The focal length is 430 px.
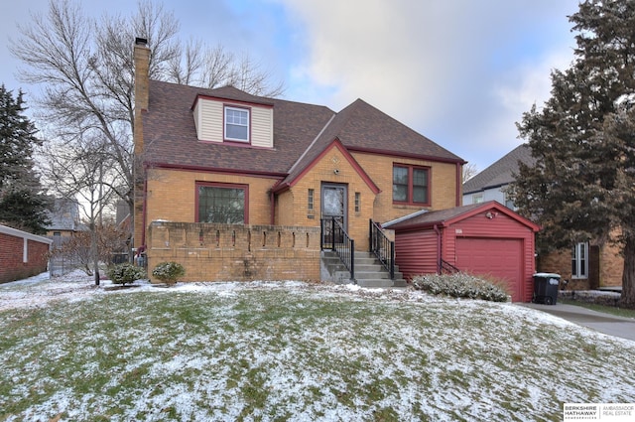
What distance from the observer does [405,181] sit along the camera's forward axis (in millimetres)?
17719

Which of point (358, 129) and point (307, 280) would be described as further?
point (358, 129)

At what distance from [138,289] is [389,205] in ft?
33.1

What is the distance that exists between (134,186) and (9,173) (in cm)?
1997

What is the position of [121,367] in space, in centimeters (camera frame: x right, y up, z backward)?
(-232, -186, -504)

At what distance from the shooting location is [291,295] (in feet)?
31.0

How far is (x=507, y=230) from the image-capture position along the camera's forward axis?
47.3 ft

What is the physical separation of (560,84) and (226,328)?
606 inches

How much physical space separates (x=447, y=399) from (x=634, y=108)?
13.5m

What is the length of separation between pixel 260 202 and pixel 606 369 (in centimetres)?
1175

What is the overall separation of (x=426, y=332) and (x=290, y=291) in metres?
3.96

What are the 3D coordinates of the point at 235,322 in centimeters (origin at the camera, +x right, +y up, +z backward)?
(-132, -179, -687)

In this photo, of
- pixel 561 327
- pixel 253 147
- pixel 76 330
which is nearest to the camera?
pixel 76 330

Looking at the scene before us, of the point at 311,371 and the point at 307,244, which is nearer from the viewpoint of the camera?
the point at 311,371

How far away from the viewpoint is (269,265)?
12578mm

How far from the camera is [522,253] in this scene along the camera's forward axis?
14.8 m

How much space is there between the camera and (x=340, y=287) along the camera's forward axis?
11.4m

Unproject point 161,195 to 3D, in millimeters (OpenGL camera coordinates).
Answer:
(-5330, 541, -14500)

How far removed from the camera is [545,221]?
1561 centimetres

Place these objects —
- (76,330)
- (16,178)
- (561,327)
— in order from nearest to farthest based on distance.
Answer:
(76,330), (561,327), (16,178)

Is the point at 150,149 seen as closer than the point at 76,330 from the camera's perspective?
No

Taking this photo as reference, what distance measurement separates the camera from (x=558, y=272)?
63.3ft

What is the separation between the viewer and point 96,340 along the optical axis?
5.96 m
